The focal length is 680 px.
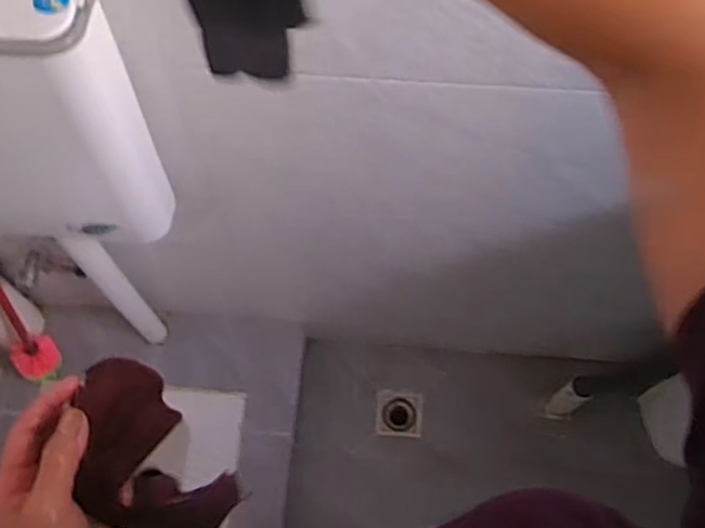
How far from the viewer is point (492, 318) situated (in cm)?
138.7

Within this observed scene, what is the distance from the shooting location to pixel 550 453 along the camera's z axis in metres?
1.676

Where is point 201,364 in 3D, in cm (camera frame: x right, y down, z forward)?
(-34.2, 22.8, 154.2)

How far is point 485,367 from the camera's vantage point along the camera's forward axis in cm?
167.5

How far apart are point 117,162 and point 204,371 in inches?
31.80

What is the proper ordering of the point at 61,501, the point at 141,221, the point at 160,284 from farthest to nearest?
1. the point at 160,284
2. the point at 141,221
3. the point at 61,501

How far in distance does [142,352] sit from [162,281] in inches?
6.57

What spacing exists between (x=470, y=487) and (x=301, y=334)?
22.75 inches

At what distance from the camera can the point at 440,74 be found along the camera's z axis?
77.7 cm

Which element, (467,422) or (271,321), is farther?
(467,422)

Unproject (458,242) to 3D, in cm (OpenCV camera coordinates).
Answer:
(18.1, -3.6, 115.9)

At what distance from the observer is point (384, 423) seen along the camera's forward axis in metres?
1.672

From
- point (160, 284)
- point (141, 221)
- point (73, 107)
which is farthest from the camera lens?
point (160, 284)

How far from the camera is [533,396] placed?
5.502ft

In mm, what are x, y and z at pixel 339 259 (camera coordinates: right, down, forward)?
(-25, -10, 1345)

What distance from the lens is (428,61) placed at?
30.02 inches

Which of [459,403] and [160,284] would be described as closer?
[160,284]

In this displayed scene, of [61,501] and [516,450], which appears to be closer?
[61,501]

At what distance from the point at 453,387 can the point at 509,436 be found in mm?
182

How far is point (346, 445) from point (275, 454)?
9.41 inches

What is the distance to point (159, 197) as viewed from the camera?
0.944 metres

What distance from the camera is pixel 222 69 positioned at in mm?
407

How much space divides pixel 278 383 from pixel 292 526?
0.385 meters
